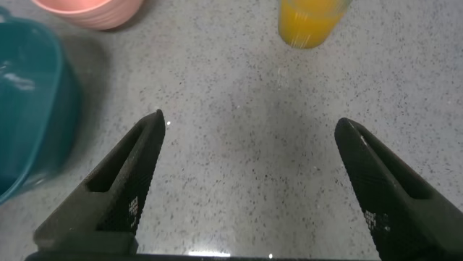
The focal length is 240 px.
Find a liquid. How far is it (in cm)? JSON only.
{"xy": [309, 18], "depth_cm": 25.6}
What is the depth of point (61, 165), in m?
0.294
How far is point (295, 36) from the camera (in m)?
0.294
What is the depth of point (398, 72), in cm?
30.2
